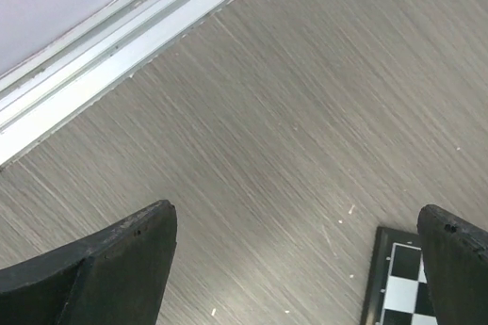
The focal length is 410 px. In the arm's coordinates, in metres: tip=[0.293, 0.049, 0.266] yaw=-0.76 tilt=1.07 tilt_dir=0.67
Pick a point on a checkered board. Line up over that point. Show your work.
Checkered board: pixel (398, 321)
Going straight down, the gripper lands at: (235, 228)
Gap right in the picture ≈ 0.160 m
Gap up in the picture ≈ -0.090 m
Picture right, in the arm's axes = (cos(yaw), sin(yaw)) = (cos(-0.76), sin(-0.76)) = (0.725, -0.689)
Picture up, in the arm's axes = (-sin(yaw), cos(yaw)) = (0.689, 0.725)
Move = gap right × picture right + gap up × picture up = 0.160 × (0.725, -0.689) + (-0.090) × (0.689, 0.725) = (0.054, -0.175) m
New position = tip + move = (0.293, 0.049) + (0.054, -0.175) = (0.347, -0.126) m
Distance to move = √(0.054² + (-0.175)²) = 0.183 m
Lined up already (within 0.02 m)? 0.183 ≥ 0.02, so no
